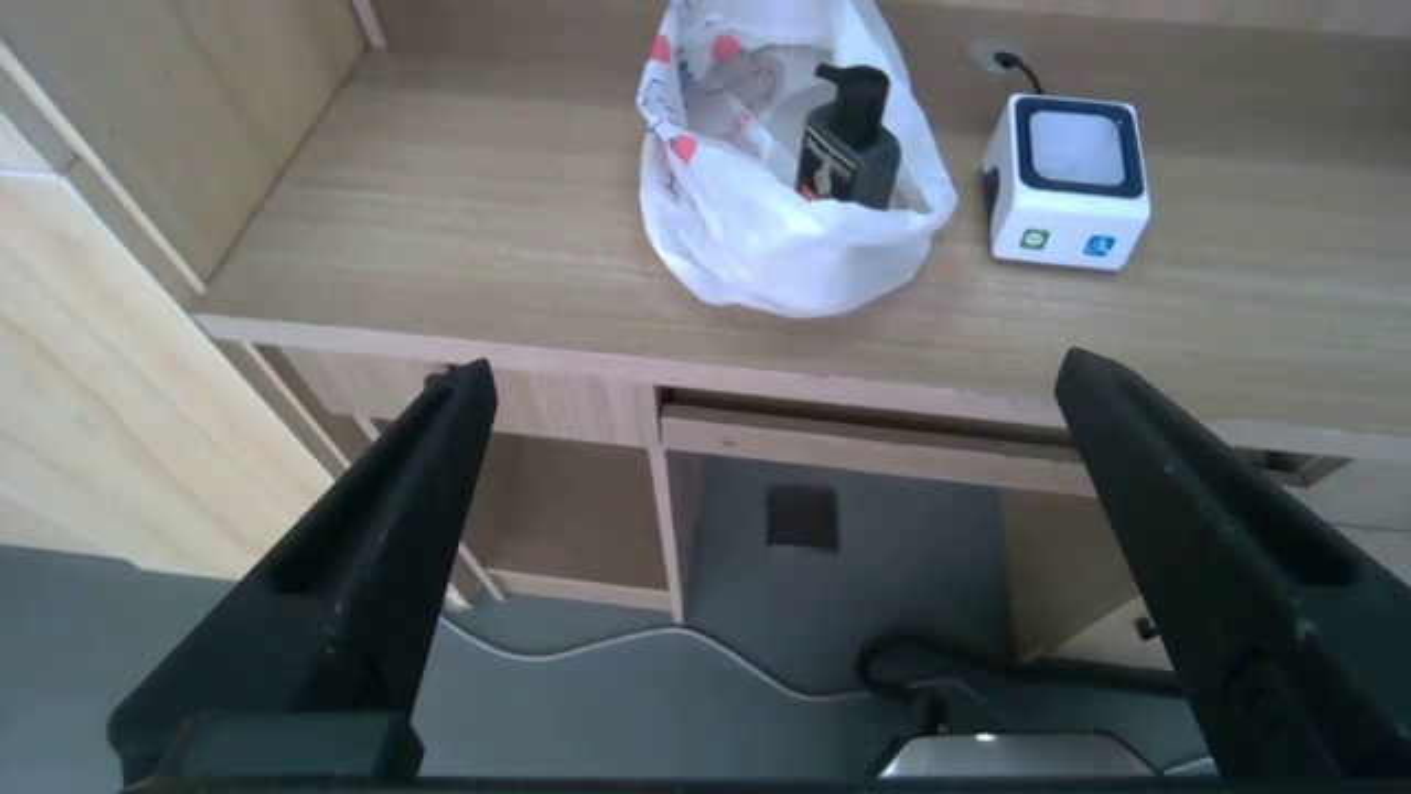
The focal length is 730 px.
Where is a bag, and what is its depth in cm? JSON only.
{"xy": [777, 252], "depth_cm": 43.1}
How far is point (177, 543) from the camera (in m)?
0.962
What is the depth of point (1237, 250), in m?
0.549
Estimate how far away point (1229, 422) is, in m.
0.471
